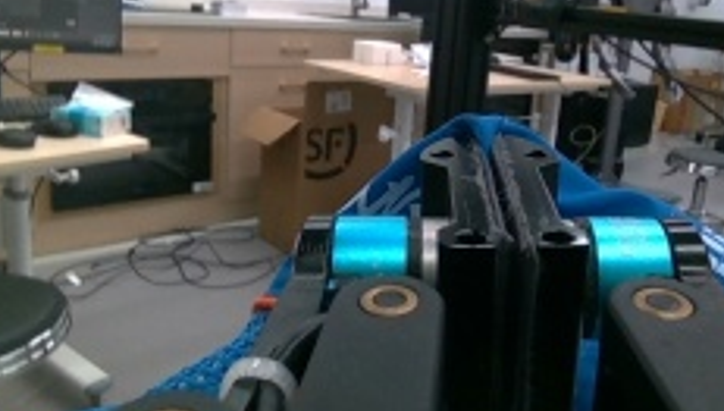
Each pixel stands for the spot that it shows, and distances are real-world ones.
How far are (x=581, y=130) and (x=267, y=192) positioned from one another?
173.8cm

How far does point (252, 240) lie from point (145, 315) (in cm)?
66.6

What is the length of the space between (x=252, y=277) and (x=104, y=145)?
100.5 cm

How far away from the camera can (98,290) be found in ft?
7.285

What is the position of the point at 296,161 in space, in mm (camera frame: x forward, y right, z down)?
(2413, -225, -157)

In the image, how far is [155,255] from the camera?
2483mm

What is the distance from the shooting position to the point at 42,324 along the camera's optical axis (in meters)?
1.055

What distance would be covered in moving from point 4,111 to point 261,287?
0.988 meters

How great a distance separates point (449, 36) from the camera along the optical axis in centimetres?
115.4

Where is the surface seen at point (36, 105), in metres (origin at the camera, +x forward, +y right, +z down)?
(1.625, -0.751, -0.235)

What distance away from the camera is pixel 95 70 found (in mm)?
2367

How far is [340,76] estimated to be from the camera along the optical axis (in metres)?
2.375

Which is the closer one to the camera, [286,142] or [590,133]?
[286,142]

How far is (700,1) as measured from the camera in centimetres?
523.8

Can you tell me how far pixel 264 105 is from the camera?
2776 millimetres

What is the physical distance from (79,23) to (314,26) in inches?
51.19

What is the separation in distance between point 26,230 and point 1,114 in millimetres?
339

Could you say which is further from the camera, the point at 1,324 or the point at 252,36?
the point at 252,36

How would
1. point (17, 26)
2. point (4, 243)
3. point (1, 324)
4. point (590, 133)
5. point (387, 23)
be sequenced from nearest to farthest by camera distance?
point (1, 324)
point (17, 26)
point (4, 243)
point (387, 23)
point (590, 133)

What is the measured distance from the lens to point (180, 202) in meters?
2.676

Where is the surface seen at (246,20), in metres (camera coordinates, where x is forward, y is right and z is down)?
(2.632, -0.443, -0.716)

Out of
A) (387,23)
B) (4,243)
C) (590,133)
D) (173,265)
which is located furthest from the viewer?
(590,133)

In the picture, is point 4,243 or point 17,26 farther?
point 4,243
